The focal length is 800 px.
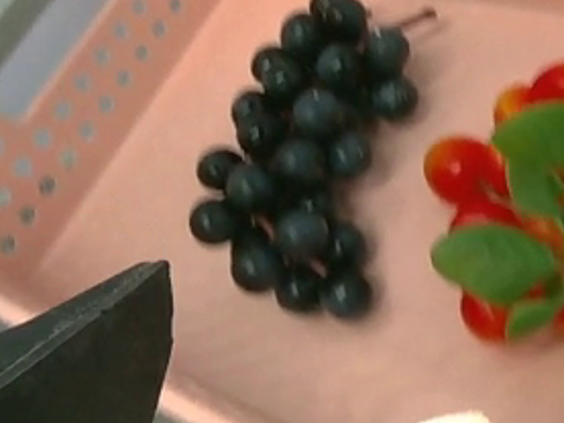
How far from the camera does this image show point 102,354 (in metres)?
0.123

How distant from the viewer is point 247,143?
0.301m

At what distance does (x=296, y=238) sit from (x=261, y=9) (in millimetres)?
157

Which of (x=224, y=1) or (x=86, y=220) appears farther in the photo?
(x=224, y=1)

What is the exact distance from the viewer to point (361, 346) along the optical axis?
279mm

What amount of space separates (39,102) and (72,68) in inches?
0.79

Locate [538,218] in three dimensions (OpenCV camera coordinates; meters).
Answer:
(0.072, 0.002, 0.218)

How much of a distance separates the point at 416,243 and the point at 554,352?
6.6cm

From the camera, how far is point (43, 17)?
37.6 cm

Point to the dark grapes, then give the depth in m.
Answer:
[296, 177], 0.283 m

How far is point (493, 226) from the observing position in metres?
0.220

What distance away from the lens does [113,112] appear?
377mm

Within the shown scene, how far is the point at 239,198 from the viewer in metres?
0.287

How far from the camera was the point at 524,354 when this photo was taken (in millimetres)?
250

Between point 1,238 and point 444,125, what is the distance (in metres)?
0.189

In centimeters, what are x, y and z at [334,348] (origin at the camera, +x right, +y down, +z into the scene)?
(1.9, 4.8, 28.4)

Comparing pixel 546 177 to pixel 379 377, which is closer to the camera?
pixel 546 177

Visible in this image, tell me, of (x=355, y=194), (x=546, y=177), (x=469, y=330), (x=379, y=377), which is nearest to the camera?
(x=546, y=177)
